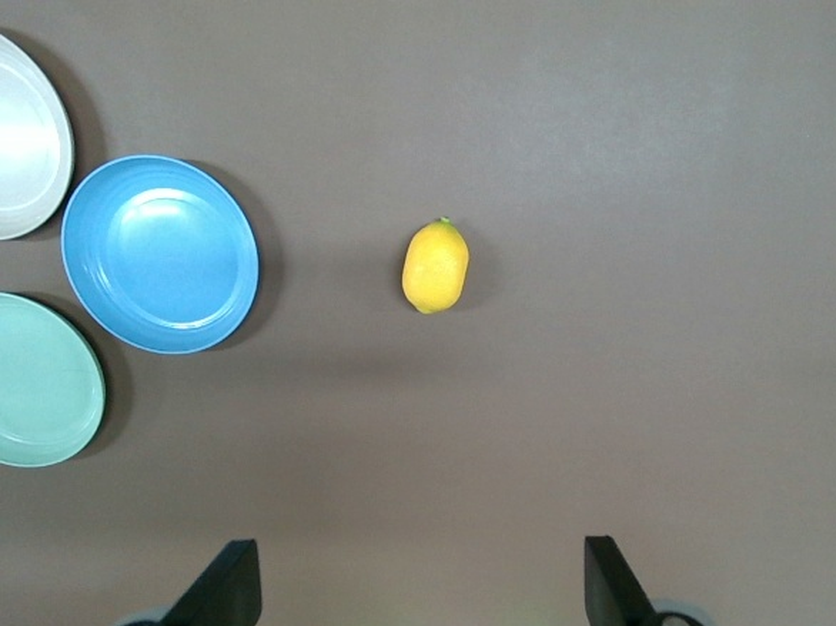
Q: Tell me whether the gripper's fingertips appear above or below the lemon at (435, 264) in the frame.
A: In the frame, the gripper's fingertips are below the lemon at (435, 264).
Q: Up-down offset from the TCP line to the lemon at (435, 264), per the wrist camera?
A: Aligning the fingers with the lemon at (435, 264), as seen in the wrist camera, takes a vertical move of 9 cm up.
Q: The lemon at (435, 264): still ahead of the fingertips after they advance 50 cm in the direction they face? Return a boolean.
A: False
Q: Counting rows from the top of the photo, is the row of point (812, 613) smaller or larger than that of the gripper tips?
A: The row number is larger for point (812, 613).
